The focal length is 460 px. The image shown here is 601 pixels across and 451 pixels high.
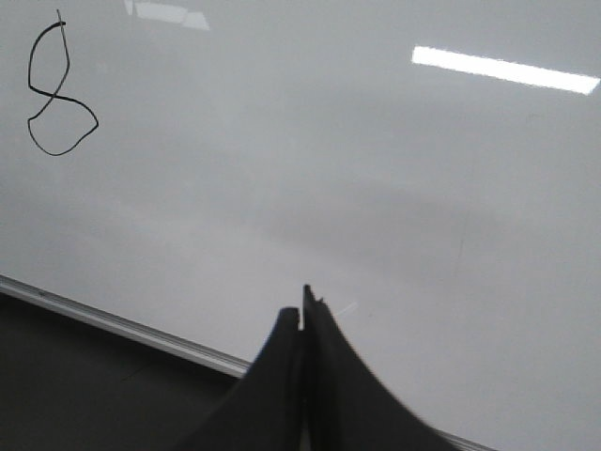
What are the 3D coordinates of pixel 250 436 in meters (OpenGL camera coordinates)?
(-0.006, -0.030, -0.064)

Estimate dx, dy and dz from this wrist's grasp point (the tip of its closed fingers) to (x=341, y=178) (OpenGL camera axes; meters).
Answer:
(0.029, 0.058, -0.220)

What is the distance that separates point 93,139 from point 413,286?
0.286 meters

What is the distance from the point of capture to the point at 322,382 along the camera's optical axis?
3.12 inches

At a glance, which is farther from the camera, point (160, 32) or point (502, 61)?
point (160, 32)

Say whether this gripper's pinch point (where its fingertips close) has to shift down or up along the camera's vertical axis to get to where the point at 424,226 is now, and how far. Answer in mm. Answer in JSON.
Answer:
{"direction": "up", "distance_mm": 23}

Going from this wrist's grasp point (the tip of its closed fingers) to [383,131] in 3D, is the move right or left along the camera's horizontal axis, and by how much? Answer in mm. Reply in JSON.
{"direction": "right", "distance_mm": 56}

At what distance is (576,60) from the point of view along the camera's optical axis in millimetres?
277

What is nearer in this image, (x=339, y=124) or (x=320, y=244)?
(x=339, y=124)

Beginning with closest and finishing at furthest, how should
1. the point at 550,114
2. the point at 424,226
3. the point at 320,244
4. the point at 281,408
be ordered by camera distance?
the point at 281,408
the point at 550,114
the point at 424,226
the point at 320,244

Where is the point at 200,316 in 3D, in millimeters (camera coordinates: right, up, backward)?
(-86, -90, -409)

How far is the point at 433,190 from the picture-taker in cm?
31.9

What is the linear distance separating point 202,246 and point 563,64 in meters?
0.287

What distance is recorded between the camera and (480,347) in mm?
335

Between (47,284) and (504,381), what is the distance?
413 millimetres

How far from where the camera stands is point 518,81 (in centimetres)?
28.8

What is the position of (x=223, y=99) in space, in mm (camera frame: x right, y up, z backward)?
(-55, 87, -348)

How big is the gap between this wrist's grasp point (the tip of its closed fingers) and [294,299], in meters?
0.260

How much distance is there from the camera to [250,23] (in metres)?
0.330

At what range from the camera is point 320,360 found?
0.086 metres

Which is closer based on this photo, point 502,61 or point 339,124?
point 502,61

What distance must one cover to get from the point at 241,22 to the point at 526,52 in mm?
189

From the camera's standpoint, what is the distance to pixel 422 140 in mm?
313

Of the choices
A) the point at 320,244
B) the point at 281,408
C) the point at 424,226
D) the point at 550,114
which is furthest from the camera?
the point at 320,244

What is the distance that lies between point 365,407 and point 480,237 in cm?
27.1

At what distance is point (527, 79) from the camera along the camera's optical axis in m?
0.287

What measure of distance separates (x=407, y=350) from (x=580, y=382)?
0.117m
